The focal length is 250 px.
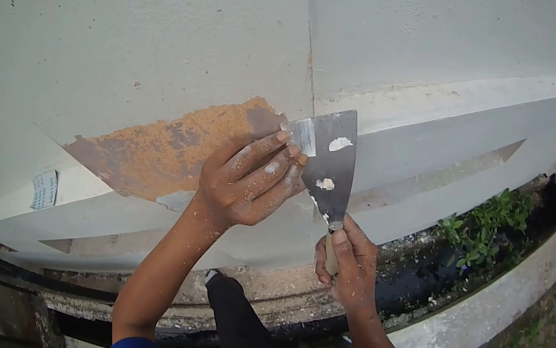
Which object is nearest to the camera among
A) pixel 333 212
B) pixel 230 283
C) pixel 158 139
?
pixel 158 139

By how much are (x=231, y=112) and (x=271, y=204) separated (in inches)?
3.33

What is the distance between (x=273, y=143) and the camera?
0.220 meters

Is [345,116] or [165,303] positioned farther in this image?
[165,303]

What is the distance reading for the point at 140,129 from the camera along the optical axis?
0.652ft

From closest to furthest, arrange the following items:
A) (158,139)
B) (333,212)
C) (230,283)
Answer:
1. (158,139)
2. (333,212)
3. (230,283)

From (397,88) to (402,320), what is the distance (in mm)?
1527

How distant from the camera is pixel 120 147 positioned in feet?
0.704

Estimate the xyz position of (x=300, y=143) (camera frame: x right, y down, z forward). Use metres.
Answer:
(0.021, -0.029, 0.233)

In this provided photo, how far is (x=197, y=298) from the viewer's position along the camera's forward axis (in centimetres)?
111.8

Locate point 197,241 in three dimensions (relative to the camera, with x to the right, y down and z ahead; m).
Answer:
(-0.088, 0.075, 0.258)

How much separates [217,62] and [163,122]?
0.078 m

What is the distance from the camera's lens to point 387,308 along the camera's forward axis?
149.3 cm

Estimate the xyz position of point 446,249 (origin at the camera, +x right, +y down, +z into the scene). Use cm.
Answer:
(134.5, 61.8, 159.7)

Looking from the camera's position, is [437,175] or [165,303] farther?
[437,175]

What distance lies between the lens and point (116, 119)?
182 mm

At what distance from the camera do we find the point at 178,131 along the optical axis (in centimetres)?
21.2

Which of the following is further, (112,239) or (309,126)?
(112,239)

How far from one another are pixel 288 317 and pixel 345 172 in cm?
107.5

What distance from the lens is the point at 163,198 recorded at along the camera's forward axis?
0.335m

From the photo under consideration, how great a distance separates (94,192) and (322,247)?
320 mm

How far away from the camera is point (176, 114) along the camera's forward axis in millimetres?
194

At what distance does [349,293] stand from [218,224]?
0.161 m
